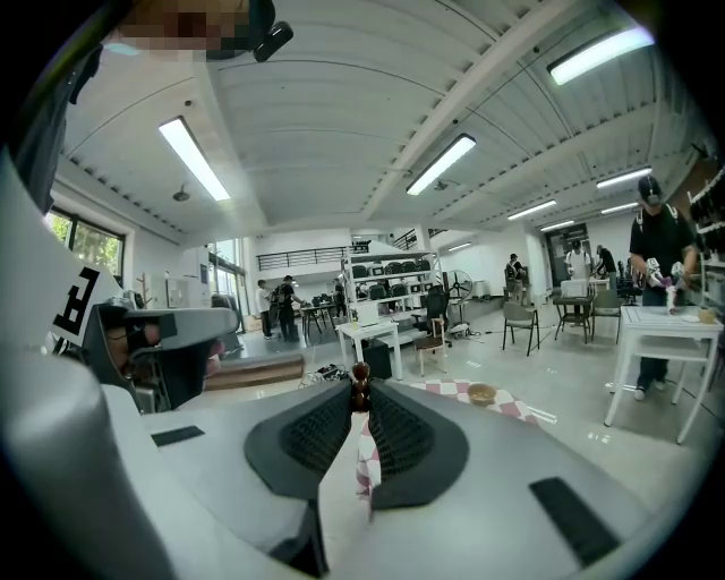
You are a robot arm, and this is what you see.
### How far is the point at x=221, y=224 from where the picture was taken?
258.0cm

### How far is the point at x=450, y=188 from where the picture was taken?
278.2cm

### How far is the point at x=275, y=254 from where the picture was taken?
456.3cm

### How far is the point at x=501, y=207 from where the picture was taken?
349.8cm

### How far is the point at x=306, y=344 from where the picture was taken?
356.1cm

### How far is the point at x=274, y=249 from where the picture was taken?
456.2cm

